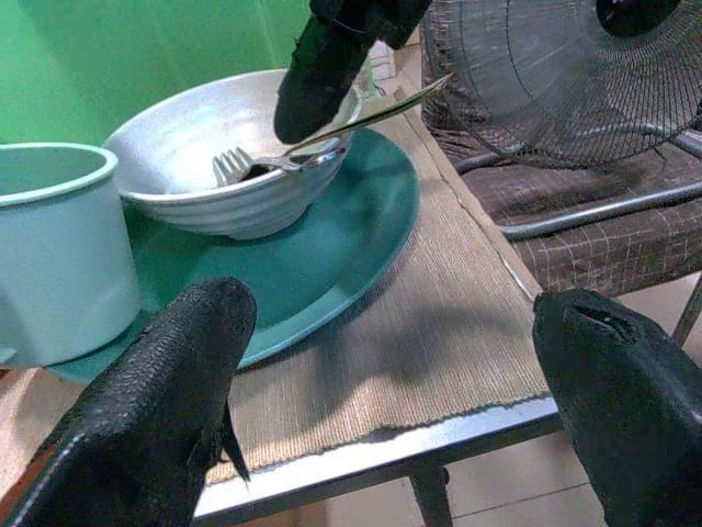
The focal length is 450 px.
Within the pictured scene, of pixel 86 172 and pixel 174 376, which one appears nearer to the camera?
pixel 174 376

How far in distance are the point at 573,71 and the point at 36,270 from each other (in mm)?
599

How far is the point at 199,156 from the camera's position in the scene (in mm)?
295

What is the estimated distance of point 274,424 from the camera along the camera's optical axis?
0.189 m

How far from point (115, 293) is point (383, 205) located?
0.142 meters

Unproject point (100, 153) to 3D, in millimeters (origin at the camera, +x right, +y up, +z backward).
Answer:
(-116, 50, -201)

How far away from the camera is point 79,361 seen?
0.191 m

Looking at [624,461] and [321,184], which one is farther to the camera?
[321,184]

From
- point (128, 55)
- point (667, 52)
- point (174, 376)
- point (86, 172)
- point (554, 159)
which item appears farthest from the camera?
point (554, 159)

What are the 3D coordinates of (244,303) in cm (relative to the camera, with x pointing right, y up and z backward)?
(-2.4, -0.9, -9.5)

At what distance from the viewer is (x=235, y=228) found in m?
0.220

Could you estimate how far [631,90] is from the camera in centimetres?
56.7

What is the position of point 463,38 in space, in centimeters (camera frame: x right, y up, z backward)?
(13.3, 27.6, -54.6)

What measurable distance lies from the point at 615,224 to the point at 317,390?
627 millimetres

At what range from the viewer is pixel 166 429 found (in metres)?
0.062

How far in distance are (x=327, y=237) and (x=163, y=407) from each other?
7.97 inches

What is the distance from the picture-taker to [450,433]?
6.86 inches

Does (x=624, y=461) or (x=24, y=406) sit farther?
(x=24, y=406)

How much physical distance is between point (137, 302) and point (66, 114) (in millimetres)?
256

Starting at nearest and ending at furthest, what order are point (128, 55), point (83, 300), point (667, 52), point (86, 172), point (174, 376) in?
point (174, 376) < point (83, 300) < point (86, 172) < point (128, 55) < point (667, 52)

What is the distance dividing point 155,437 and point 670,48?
26.92 inches

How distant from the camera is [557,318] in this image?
8.8cm

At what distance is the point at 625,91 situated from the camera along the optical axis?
1.863 feet
